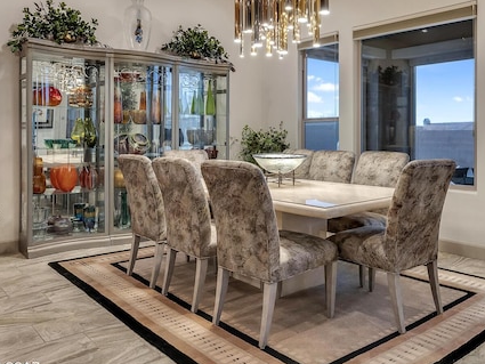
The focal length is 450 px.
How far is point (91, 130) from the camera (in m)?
4.441
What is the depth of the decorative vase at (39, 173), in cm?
414.1
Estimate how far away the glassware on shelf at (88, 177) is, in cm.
443.0
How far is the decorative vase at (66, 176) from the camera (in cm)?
431.2
